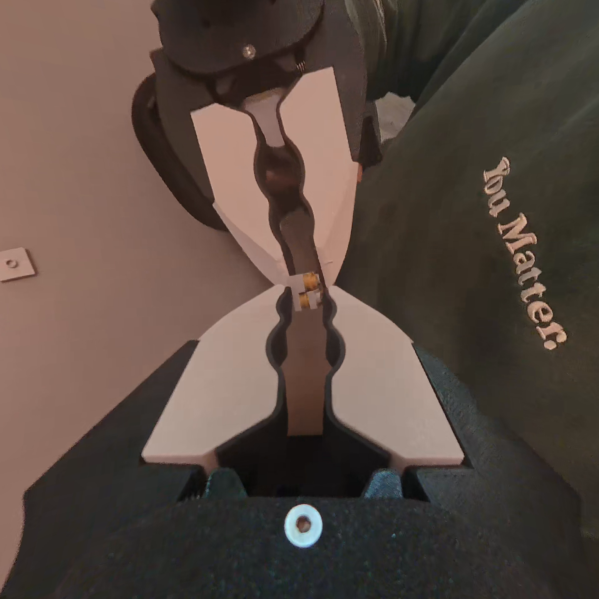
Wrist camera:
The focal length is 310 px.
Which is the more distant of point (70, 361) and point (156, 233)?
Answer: Point (156, 233).
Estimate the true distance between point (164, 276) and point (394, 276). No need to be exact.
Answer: Roughly 7 inches.
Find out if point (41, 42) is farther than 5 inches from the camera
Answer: Yes.
